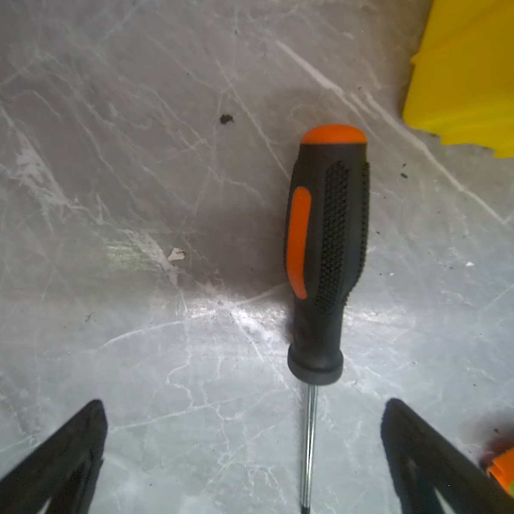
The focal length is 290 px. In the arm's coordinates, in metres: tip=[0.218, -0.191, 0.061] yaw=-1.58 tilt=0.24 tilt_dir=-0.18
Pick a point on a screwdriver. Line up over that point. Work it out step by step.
Screwdriver: at (326, 218)
Going straight down, the gripper lands at: (247, 337)
Offset right in the picture: about 0.026 m
Offset up in the picture: about 0.058 m
Picture right, in the arm's axes = (cos(yaw), sin(yaw)) = (cos(-1.58), sin(-1.58)) = (-0.009, -1.000)
Picture up, in the arm's axes = (-sin(yaw), cos(yaw)) = (1.000, -0.009)
Move = offset right * picture right + offset up * picture up = 0.026 * (-0.009, -1.000) + 0.058 * (1.000, -0.009) = (0.058, -0.027) m
New position = tip + move = (0.218, -0.191) + (0.058, -0.027) = (0.276, -0.218) m
Length of the move = sqrt(0.058^2 + (-0.027)^2) = 0.064 m
Lined up before the move (within 0.02 m)? 0.064 >= 0.02, so no
